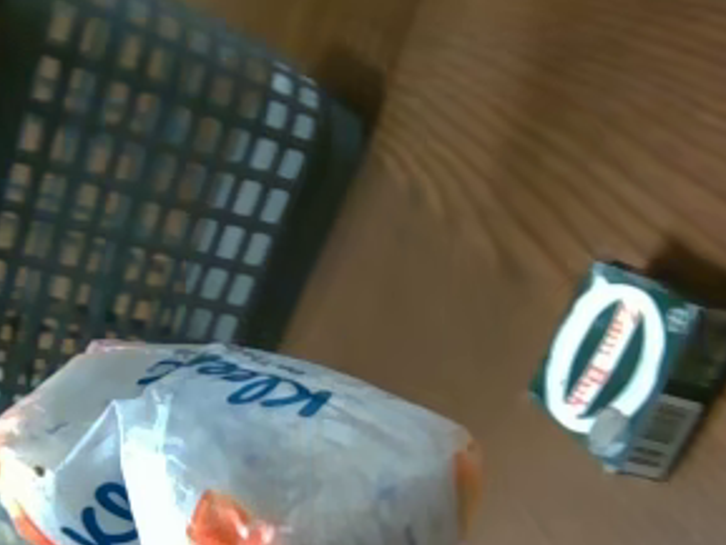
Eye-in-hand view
**Should the camera pan left to bring the dark green ointment box at column 649, row 347 to the centre of the shot?**
no

**To tow the tall grey slatted basket at column 162, row 149 further from the centre of the photo, which side of it should the rope be tied to, right or left?**
left

